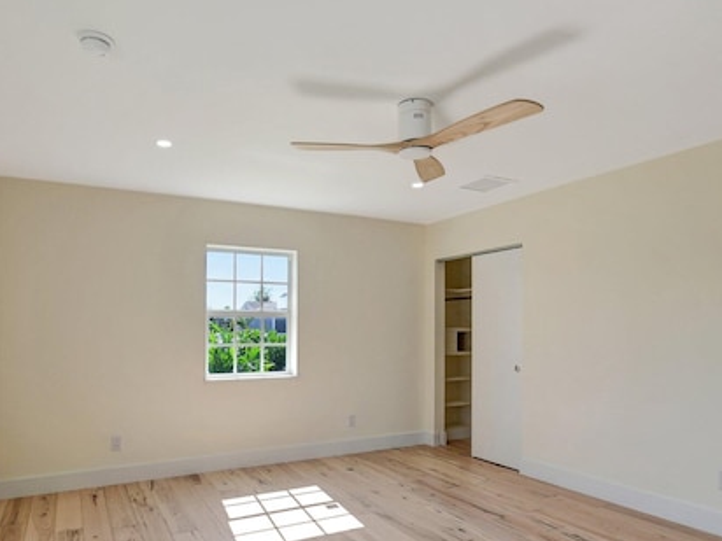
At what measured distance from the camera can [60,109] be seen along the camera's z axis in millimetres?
2637

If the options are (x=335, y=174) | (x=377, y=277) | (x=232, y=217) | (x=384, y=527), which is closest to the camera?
(x=384, y=527)

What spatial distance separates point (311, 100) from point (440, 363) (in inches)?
149

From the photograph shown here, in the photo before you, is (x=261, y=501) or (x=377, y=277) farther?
(x=377, y=277)

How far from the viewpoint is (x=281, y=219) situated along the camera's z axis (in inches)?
195

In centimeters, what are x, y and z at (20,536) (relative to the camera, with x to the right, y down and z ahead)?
(-213, 167, 284)

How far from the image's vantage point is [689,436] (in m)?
3.48

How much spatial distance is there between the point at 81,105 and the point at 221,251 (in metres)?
2.22

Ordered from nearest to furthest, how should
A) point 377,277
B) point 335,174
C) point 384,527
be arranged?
point 384,527
point 335,174
point 377,277

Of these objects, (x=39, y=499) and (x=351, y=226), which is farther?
(x=351, y=226)

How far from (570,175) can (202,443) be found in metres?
3.85

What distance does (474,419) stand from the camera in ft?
17.0

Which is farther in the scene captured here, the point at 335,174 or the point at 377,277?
the point at 377,277

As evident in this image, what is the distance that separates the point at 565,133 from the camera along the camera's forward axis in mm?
3234

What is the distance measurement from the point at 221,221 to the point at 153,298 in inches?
37.7

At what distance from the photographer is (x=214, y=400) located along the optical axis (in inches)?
174

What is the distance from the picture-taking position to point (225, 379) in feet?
14.7

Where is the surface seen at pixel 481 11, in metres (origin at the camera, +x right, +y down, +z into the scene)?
(0.44, -0.97, 1.99)

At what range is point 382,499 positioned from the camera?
376 cm

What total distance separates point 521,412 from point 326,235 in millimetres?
2535

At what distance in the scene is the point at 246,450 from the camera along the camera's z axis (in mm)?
4505

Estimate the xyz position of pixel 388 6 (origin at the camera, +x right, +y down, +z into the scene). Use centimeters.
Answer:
(9, -98, 193)

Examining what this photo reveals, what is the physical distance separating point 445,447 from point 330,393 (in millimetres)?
1512
